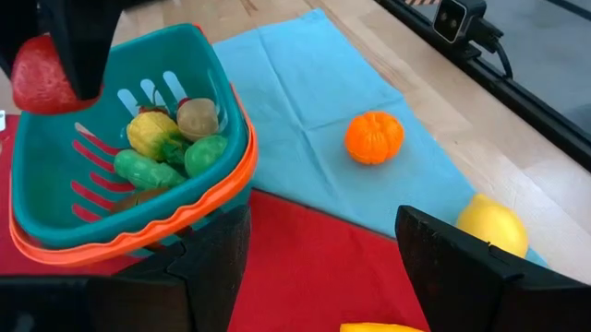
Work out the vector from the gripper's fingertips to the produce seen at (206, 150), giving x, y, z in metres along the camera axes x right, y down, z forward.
(-0.091, -0.036, 0.152)
